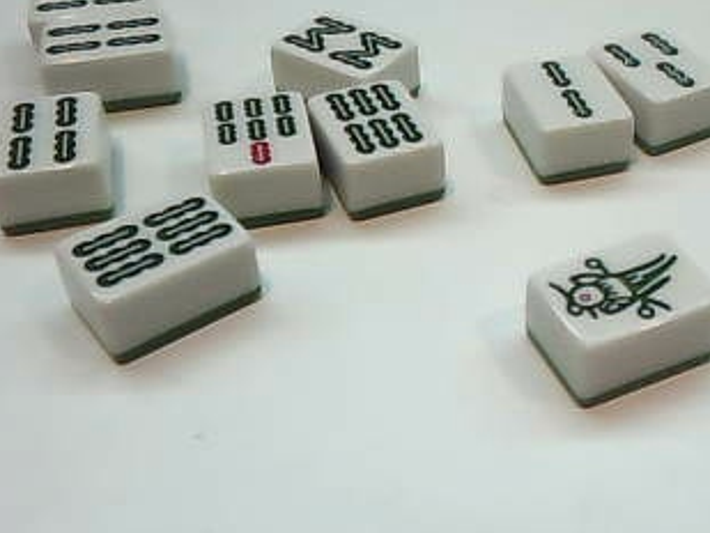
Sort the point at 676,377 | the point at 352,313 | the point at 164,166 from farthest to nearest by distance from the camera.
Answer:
the point at 164,166
the point at 352,313
the point at 676,377

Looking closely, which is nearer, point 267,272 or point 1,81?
point 267,272

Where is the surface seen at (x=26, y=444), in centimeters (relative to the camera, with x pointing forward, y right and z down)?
(27.3, -7.9, 4.3)

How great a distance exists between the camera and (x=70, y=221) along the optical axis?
33.6 centimetres

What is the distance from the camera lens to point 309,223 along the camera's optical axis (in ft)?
1.082

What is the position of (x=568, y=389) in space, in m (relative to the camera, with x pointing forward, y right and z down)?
(0.266, 0.055, 0.032)

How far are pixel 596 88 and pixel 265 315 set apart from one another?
0.435 ft

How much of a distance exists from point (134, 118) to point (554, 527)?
22.1cm

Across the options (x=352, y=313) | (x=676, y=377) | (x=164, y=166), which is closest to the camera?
(x=676, y=377)

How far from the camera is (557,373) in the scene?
0.894 ft

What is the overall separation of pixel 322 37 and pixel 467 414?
0.167 metres

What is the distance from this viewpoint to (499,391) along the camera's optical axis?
0.886 ft

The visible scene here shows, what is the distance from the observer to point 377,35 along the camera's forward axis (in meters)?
0.374

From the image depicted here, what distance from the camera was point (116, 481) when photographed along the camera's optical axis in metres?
0.261

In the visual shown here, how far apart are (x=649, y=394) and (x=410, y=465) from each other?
6.5 centimetres

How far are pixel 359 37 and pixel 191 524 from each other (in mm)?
191

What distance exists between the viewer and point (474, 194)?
33.5 cm

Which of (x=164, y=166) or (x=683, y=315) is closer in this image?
(x=683, y=315)

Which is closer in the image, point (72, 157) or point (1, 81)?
point (72, 157)

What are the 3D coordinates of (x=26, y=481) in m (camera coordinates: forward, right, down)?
(0.264, -0.076, 0.050)

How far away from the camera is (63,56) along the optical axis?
375mm

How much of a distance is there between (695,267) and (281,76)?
17.5cm

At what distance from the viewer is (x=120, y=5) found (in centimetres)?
40.3
